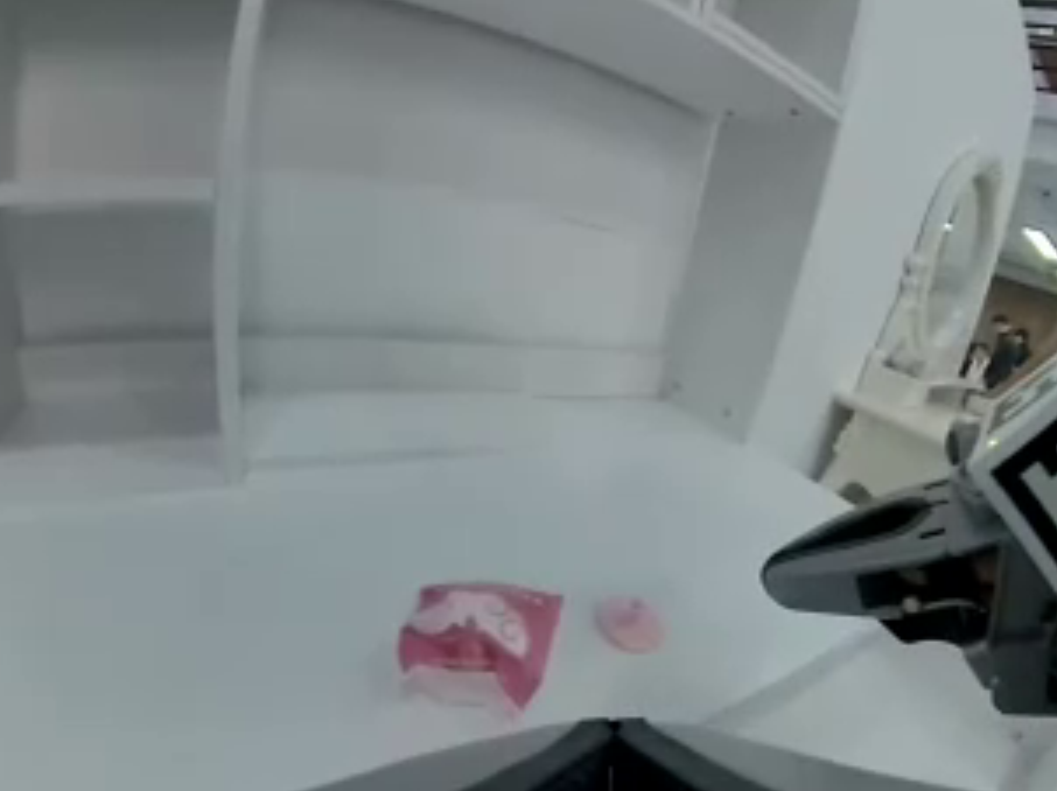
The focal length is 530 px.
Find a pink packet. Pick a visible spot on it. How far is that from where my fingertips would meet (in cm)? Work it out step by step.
Where the fingertips would meet: at (641, 707), depth ≈ 11.0 cm
Pink packet: at (477, 642), depth ≈ 29.1 cm
Forward = object depth - fingertip depth = 29.1 - 11.0 = 18.1 cm
Right of the fingertips ≈ -8.1 cm
Down from the fingertips ≈ 4.9 cm
Straight-line distance = √(forward² + right² + down²) = √(18.1² + (-8.1)² + 4.9²) = 20.4 cm
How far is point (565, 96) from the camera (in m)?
0.658
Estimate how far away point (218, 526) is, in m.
0.369
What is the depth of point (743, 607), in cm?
43.4
